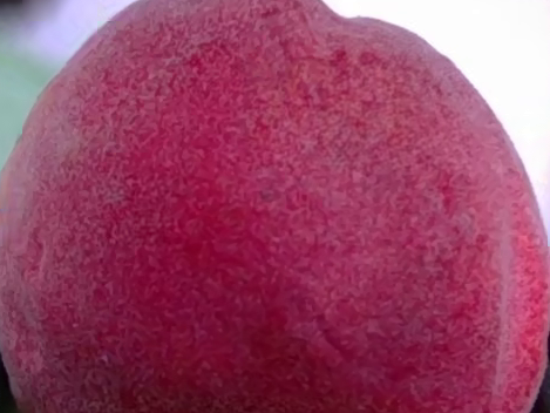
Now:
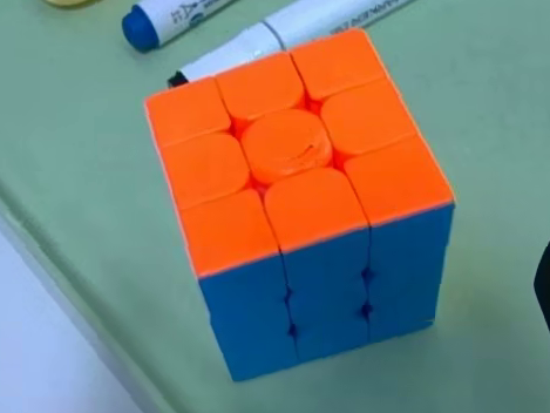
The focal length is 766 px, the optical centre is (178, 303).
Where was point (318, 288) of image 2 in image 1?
out of view
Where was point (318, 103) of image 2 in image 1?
out of view
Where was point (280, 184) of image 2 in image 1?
out of view
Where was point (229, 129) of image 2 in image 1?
out of view
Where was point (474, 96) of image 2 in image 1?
out of view
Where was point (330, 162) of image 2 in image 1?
out of view
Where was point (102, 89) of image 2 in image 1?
out of view
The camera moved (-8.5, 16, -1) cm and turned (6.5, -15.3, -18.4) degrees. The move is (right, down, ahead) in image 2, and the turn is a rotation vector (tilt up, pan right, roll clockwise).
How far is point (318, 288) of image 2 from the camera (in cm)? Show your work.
Match in image 1: out of view, so can't triangulate
Depth by eye ≈ 17.0 cm
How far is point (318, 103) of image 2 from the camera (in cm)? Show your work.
Match in image 1: out of view, so can't triangulate
Depth by eye ≈ 17.2 cm
